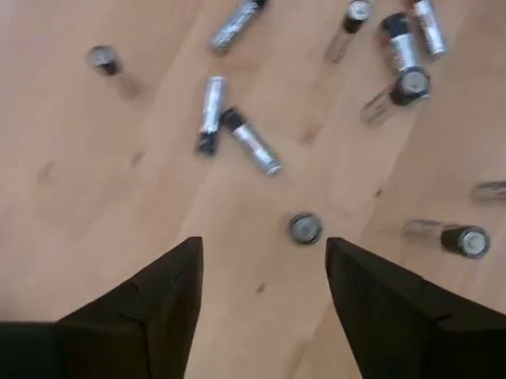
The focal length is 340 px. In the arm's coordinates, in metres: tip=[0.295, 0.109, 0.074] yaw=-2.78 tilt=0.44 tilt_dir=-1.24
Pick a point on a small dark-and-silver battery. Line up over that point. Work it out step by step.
Small dark-and-silver battery: at (464, 240)
Where the gripper would land: (258, 240)
Offset right in the picture ≈ 0.085 m
Offset up in the picture ≈ 0.001 m
Picture right, in the arm's axes = (cos(yaw), sin(yaw)) = (cos(-2.78), sin(-2.78)) = (-0.935, -0.354)
Picture up, in the arm's axes = (-sin(yaw), cos(yaw)) = (0.354, -0.935)
Move = offset right × picture right + offset up × picture up = 0.085 × (-0.935, -0.354) + 0.001 × (0.354, -0.935) = (-0.079, -0.031) m
Target = tip + move = (0.295, 0.109) + (-0.079, -0.031) = (0.216, 0.078) m
Length of the move = √((-0.079)² + (-0.031)²) = 0.085 m
Already lined up (within 0.02 m)? 0.085 ≥ 0.02, so no
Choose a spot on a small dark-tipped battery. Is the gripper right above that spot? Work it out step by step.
Small dark-tipped battery: at (354, 16)
Where the gripper would land: (258, 240)
Offset right in the picture ≈ 0.043 m
Offset up in the picture ≈ 0.102 m
Picture right, in the arm's axes = (cos(yaw), sin(yaw)) = (cos(-2.78), sin(-2.78)) = (-0.935, -0.354)
Picture up, in the arm's axes = (-sin(yaw), cos(yaw)) = (0.354, -0.935)
Move = offset right × picture right + offset up × picture up = 0.043 × (-0.935, -0.354) + 0.102 × (0.354, -0.935) = (-0.004, -0.111) m
Target = tip + move = (0.295, 0.109) + (-0.004, -0.111) = (0.291, -0.002) m
Length of the move = √((-0.004)² + (-0.111)²) = 0.111 m
Lined up (within 0.02 m)? 0.111 ≥ 0.02, so no
